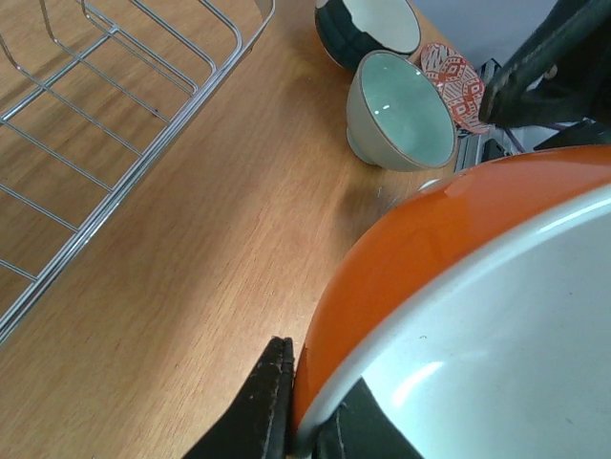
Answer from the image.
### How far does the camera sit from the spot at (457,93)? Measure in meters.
approx. 0.450 meters

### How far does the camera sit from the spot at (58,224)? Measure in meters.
approx. 0.211 meters

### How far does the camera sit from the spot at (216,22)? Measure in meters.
approx. 0.329 meters

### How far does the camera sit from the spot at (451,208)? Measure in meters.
approx. 0.062 meters

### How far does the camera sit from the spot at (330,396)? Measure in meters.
approx. 0.061 meters

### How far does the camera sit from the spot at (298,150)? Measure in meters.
approx. 0.329 meters

